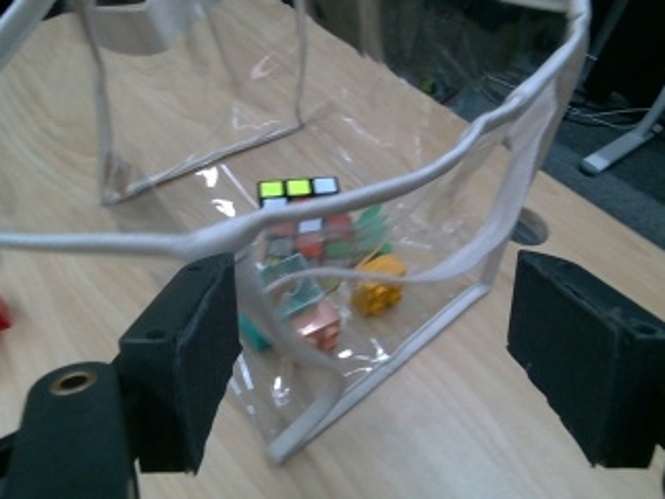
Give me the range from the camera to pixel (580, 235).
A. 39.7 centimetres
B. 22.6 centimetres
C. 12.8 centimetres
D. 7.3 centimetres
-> A.
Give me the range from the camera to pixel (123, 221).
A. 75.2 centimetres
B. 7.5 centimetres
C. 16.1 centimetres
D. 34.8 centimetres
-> D.
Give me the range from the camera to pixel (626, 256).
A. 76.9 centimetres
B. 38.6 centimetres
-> B.
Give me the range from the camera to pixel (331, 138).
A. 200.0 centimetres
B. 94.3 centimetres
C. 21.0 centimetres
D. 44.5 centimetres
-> D.
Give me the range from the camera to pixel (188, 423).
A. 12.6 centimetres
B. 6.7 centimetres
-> B.
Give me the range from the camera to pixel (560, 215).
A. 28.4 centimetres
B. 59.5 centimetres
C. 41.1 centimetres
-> C.
